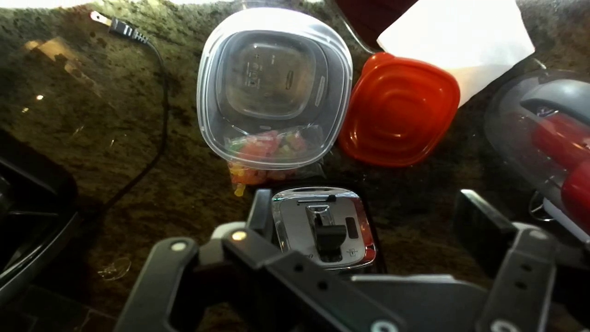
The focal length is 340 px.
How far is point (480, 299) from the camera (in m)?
0.086
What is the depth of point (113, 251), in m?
0.548
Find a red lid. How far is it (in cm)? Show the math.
Location: (400, 110)
Edges: (385, 166), (416, 60)
Size in the image = sqrt((416 - 385)^2 + (166 - 60)^2) = 110 px
Actual size: about 15.8 cm
Distance = focal length * actual size / size in the image = 340 * 15.8 / 110 = 48.8 cm
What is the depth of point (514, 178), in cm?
57.7
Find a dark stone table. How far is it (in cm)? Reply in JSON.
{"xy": [115, 115], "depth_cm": 42.4}
